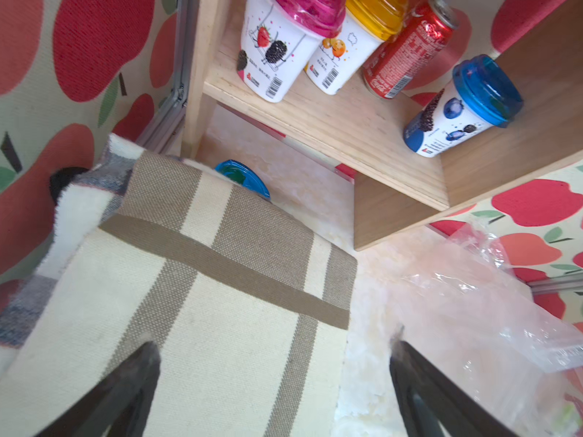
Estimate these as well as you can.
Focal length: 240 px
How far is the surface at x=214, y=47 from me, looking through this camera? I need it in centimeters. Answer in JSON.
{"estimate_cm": 24.4}

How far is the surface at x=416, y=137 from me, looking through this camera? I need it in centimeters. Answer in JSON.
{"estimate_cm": 36.8}

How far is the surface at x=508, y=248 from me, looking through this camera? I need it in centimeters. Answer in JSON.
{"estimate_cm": 76.2}

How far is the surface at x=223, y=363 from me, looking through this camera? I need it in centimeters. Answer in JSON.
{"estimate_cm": 21.8}

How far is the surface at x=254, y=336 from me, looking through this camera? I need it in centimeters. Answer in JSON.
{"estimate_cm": 23.7}

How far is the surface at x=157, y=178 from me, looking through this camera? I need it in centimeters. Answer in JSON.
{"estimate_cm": 21.6}

